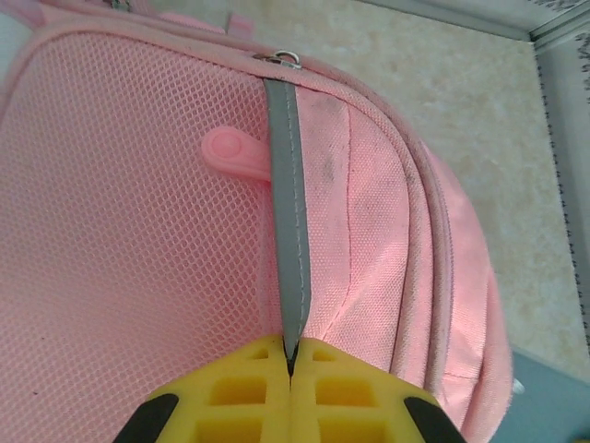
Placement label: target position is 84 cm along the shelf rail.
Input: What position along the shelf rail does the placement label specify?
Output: 84 cm
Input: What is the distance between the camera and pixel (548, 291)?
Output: 593 millimetres
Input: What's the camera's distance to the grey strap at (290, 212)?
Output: 102 millimetres
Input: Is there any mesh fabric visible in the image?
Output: Yes, there is.
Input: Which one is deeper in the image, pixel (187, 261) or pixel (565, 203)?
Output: pixel (565, 203)
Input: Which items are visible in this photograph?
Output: Pink backpack, grey strip, yellow gripper fingers
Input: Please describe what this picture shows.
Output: A yellow gripper is positioned at the end of a grey strip on a pink backpack with a mesh panel.
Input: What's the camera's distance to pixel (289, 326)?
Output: 91 millimetres
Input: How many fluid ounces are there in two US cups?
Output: 16 fluid ounces
